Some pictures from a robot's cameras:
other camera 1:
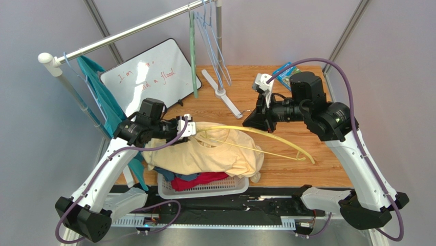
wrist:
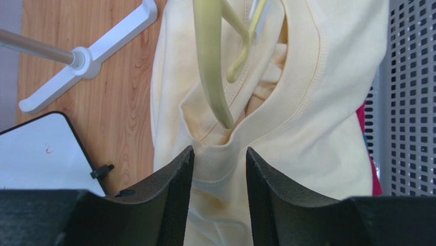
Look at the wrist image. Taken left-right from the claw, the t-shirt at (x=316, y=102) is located 74 mm right.
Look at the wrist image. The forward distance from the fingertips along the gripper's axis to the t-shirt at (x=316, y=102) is 40 mm.
